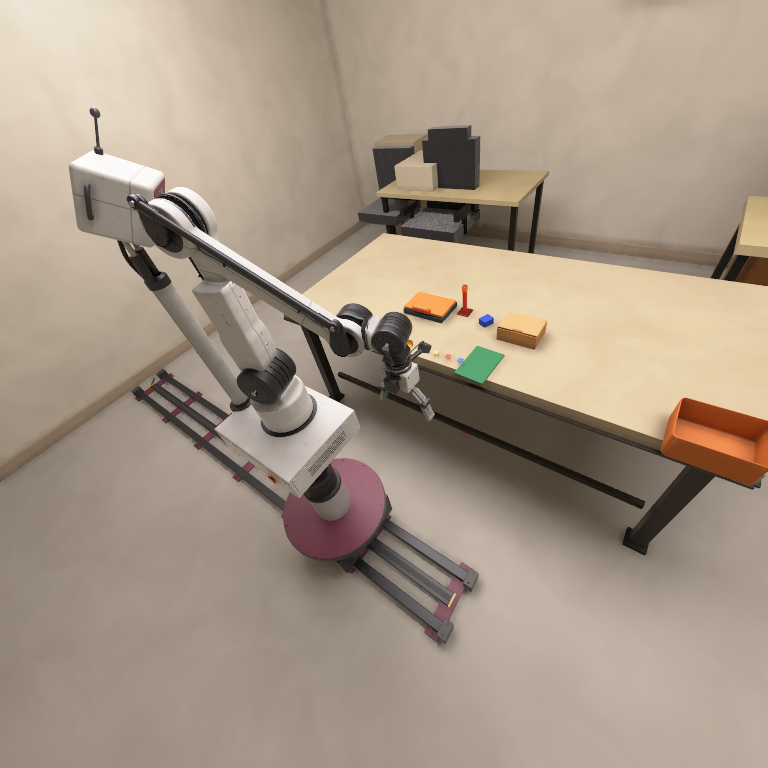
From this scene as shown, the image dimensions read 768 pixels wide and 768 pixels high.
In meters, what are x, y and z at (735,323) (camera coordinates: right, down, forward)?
(1.288, -0.222, 1.286)

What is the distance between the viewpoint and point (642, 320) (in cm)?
137.9

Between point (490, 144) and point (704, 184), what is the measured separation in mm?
1626

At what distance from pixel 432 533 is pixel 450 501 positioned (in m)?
0.18

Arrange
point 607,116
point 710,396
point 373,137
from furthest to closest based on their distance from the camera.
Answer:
point 373,137, point 607,116, point 710,396

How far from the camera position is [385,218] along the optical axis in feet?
10.26

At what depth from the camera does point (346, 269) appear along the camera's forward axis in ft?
6.88

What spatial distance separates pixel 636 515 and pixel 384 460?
4.002ft

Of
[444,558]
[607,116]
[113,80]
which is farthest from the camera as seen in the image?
[607,116]

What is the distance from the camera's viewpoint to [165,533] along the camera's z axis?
1919 mm

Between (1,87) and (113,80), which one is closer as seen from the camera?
(1,87)

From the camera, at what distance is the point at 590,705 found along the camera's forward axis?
119.5 cm

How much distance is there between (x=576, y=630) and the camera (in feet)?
4.39

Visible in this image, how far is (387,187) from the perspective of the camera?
3.07 meters

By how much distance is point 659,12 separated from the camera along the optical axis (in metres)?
2.11

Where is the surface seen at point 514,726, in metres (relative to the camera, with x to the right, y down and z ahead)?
(0.443, 1.163, 1.192)

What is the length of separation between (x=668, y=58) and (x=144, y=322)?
409.5 centimetres

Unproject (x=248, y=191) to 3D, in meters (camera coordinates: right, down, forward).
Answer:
(-1.228, -1.745, 3.181)

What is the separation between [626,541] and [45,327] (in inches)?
142.15

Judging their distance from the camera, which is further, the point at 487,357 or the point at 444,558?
the point at 444,558

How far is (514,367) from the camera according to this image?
1.32 m

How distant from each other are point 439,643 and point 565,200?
11.107 ft

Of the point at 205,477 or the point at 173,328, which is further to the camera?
the point at 173,328
